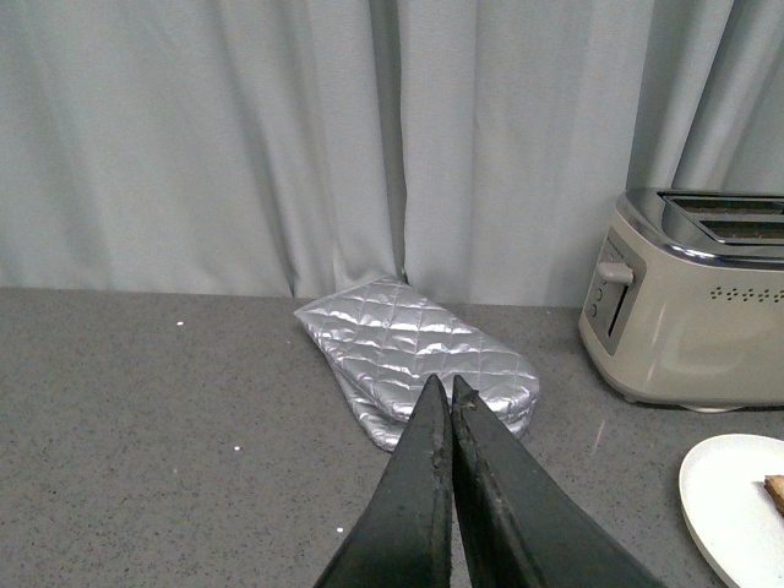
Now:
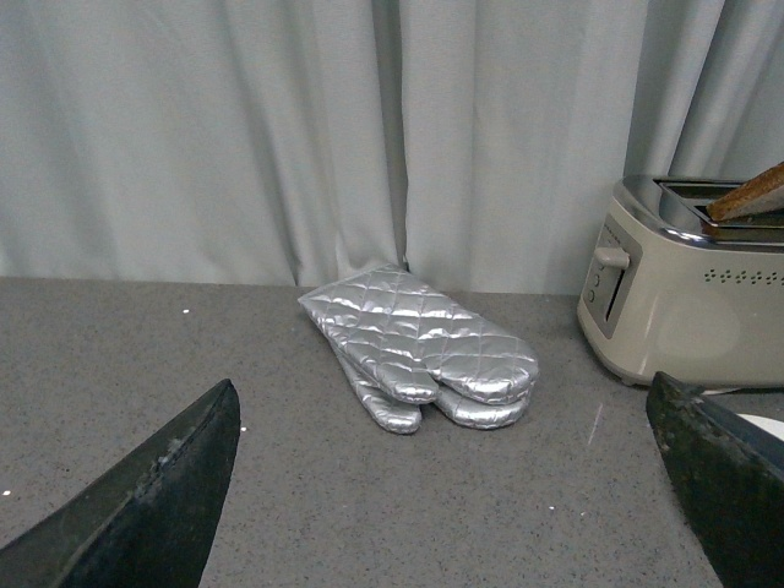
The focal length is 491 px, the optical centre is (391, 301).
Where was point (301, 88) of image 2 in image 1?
[298, 98]
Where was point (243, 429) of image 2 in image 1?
[236, 448]
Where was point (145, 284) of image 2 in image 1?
[138, 295]
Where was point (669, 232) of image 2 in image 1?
[673, 248]
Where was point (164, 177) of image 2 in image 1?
[158, 186]
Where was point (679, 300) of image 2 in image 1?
[684, 318]
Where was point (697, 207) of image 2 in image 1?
[702, 222]
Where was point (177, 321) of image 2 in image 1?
[170, 334]
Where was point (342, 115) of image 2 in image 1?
[339, 125]
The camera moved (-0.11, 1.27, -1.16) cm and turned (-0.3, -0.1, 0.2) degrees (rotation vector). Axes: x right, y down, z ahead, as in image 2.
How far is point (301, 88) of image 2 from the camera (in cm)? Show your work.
In image 1: (298, 98)
Lens distortion: small
With the camera's turn undone = (298, 98) rotated by (0.3, 0.1, -0.2) degrees = (298, 95)
Shift in y = 95 − 88 = 7 px, too small to triangulate
Depth ≈ 55.7 cm
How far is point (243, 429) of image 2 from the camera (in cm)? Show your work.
In image 1: (236, 448)
Lens distortion: small
With the camera's turn undone = (236, 448) rotated by (0.3, 0.1, -0.2) degrees = (238, 446)
Shift in y = 446 − 429 = 17 px
Pixels from centre = 446 − 301 = 145 px
Depth = (focal length × move down − pixels from centre × move ahead) / shift = (491 × 1.27 − 145 × (-1.16)) / 17 = (623.57 − (-168.2)) / 17 = 791.77 / 17 = 46.6 cm
